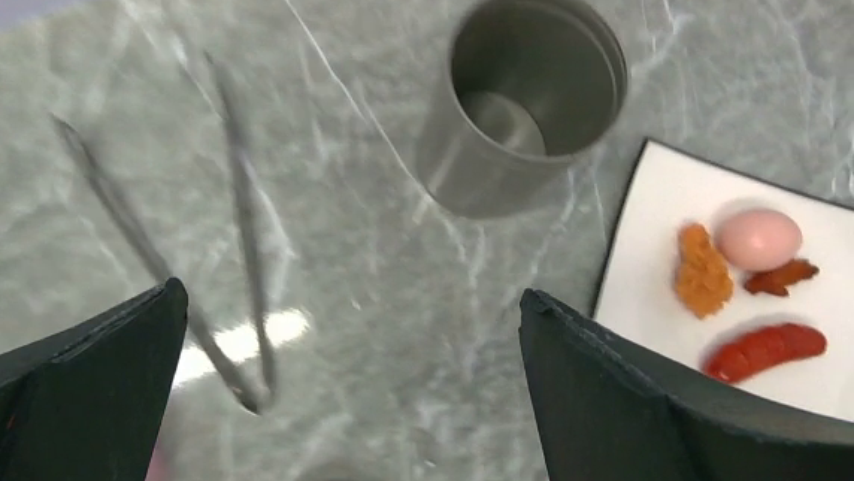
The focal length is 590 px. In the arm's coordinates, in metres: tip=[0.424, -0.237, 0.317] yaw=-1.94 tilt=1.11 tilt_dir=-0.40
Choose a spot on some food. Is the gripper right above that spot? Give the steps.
Food: pixel (702, 281)
Going straight down, the gripper lands at: (343, 341)
Error right in the image: about 0.260 m
Error up in the image: about 0.044 m
Image right, in the arm's axes = (cos(yaw), sin(yaw)) = (cos(-1.94), sin(-1.94)) = (-0.361, -0.933)
Image up, in the arm's axes = (-sin(yaw), cos(yaw)) = (0.933, -0.361)
Move = error right * image right + error up * image up = 0.260 * (-0.361, -0.933) + 0.044 * (0.933, -0.361) = (-0.053, -0.258) m
New position = tip + move = (0.424, -0.237) + (-0.053, -0.258) = (0.371, -0.495) m
Length of the move = sqrt((-0.053)^2 + (-0.258)^2) = 0.263 m
Lined up (within 0.02 m)? 0.263 >= 0.02, so no
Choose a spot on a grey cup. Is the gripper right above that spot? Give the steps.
Grey cup: pixel (533, 84)
Going straight down, the gripper lands at: (343, 341)
Error right in the image: about 0.130 m
Error up in the image: about 0.178 m
Image right, in the arm's axes = (cos(yaw), sin(yaw)) = (cos(-1.94), sin(-1.94)) = (-0.361, -0.933)
Image up, in the arm's axes = (-sin(yaw), cos(yaw)) = (0.933, -0.361)
Move = error right * image right + error up * image up = 0.130 * (-0.361, -0.933) + 0.178 * (0.933, -0.361) = (0.119, -0.186) m
New position = tip + move = (0.424, -0.237) + (0.119, -0.186) = (0.543, -0.423) m
Length of the move = sqrt(0.119^2 + (-0.186)^2) = 0.221 m
Lined up (within 0.02 m)? 0.221 >= 0.02, so no
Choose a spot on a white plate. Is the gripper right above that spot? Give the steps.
White plate: pixel (677, 188)
Going straight down, the gripper lands at: (343, 341)
Error right in the image: about 0.258 m
Error up in the image: about 0.119 m
Image right, in the arm's axes = (cos(yaw), sin(yaw)) = (cos(-1.94), sin(-1.94)) = (-0.361, -0.933)
Image up, in the arm's axes = (-sin(yaw), cos(yaw)) = (0.933, -0.361)
Move = error right * image right + error up * image up = 0.258 * (-0.361, -0.933) + 0.119 * (0.933, -0.361) = (0.018, -0.284) m
New position = tip + move = (0.424, -0.237) + (0.018, -0.284) = (0.442, -0.521) m
Length of the move = sqrt(0.018^2 + (-0.284)^2) = 0.285 m
Lined up (within 0.02 m)? 0.285 >= 0.02, so no
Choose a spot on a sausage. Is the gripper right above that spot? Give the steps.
Sausage: pixel (772, 345)
Going straight down, the gripper lands at: (343, 341)
Error right in the image: about 0.312 m
Error up in the image: about -0.002 m
Image right, in the arm's axes = (cos(yaw), sin(yaw)) = (cos(-1.94), sin(-1.94)) = (-0.361, -0.933)
Image up, in the arm's axes = (-sin(yaw), cos(yaw)) = (0.933, -0.361)
Move = error right * image right + error up * image up = 0.312 * (-0.361, -0.933) + (-0.002) * (0.933, -0.361) = (-0.114, -0.290) m
New position = tip + move = (0.424, -0.237) + (-0.114, -0.290) = (0.310, -0.527) m
Length of the move = sqrt((-0.114)^2 + (-0.290)^2) = 0.312 m
Lined up (within 0.02 m)? 0.312 >= 0.02, so no
